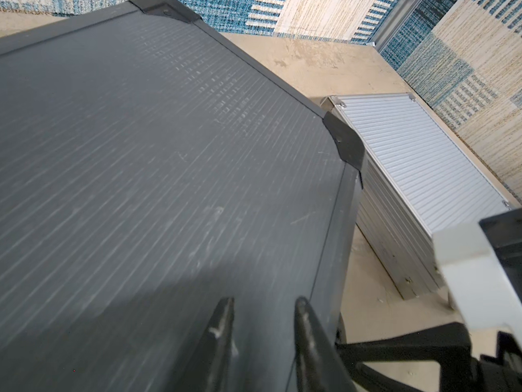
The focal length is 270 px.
<question>Robot, is the dark grey ribbed case @ column 109, row 155 under 3.9 centimetres from your finger tips?
a: No
b: Yes</question>
<answer>a</answer>
